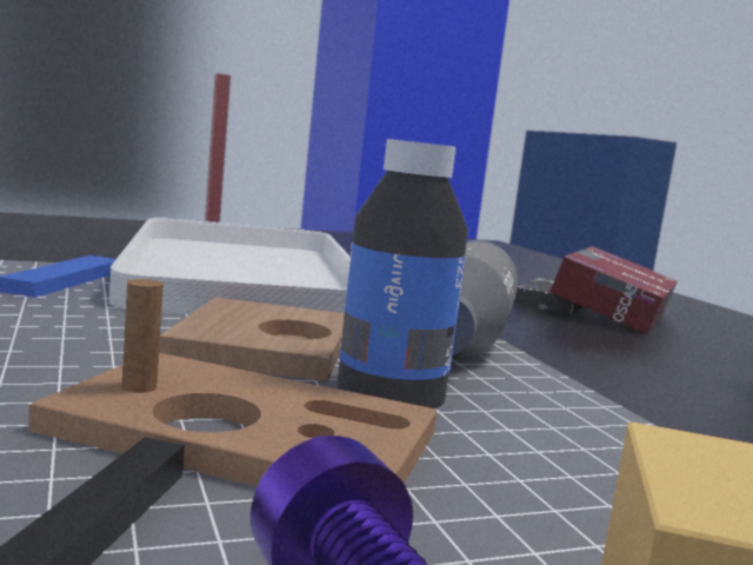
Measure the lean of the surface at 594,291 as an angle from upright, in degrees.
About 0°
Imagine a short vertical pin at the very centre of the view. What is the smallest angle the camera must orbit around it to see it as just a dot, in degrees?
About 79°
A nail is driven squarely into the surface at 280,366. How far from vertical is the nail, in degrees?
About 90°
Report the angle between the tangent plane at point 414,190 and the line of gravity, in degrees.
About 29°
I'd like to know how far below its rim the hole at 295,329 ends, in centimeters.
About 1 centimetre
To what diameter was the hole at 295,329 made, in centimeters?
About 4 centimetres
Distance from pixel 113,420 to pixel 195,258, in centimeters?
About 37 centimetres
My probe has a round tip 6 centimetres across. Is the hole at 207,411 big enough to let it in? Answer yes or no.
No
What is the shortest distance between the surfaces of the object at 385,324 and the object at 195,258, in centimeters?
About 10 centimetres
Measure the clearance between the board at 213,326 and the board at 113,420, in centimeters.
About 2 centimetres
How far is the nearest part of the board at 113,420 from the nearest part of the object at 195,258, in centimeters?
About 11 centimetres
